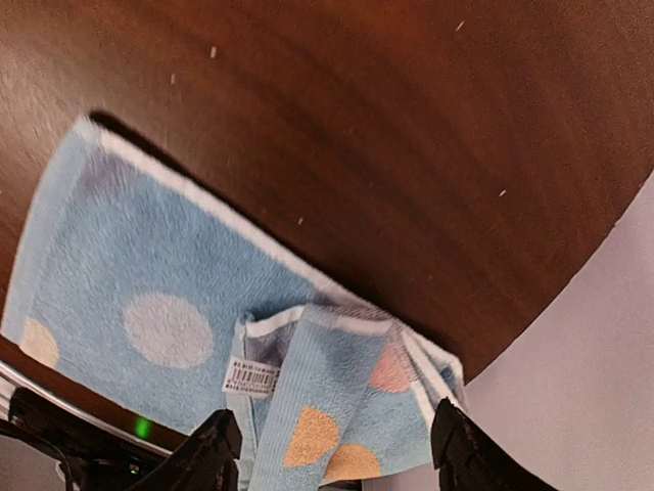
lateral offset of the light blue towel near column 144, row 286 from the gripper fingers? Measure in mm. Roughly is fine. Count right as positive.

-84

Do the fingers need to come up or go down in the wrist cam's view to aim at the light blue towel?

up

Find the depth of the light blue towel. Measure in mm. Roughly is fine.

136

